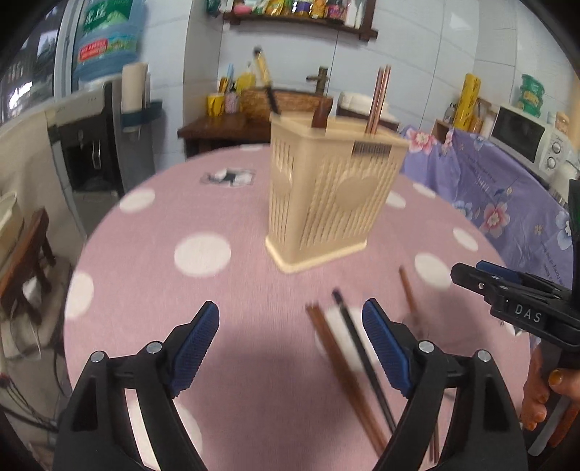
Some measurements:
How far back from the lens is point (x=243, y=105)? ~74.3 cm.
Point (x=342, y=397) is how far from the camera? ~15.1 cm.
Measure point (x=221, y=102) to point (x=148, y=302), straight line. ~100.8 cm.
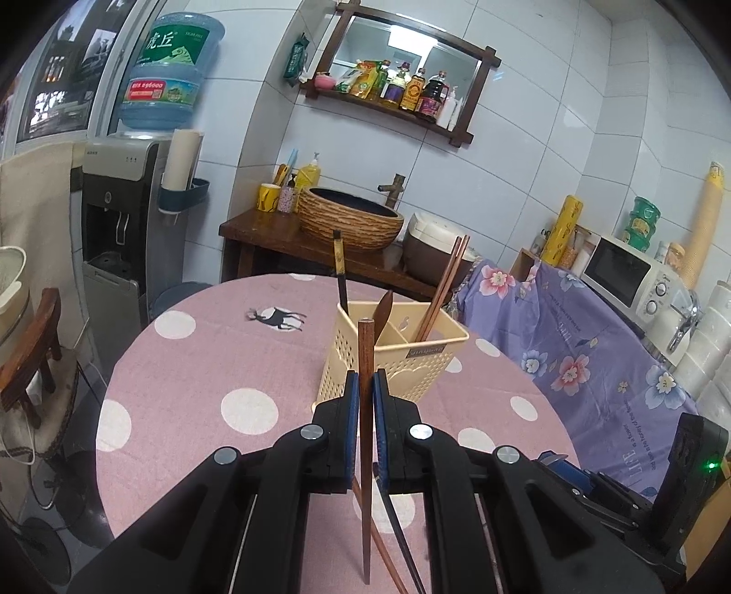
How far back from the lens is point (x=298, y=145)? ~106.4 cm.
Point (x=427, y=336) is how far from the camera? ~35.5 cm.
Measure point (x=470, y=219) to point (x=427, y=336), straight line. ~108.0 cm.
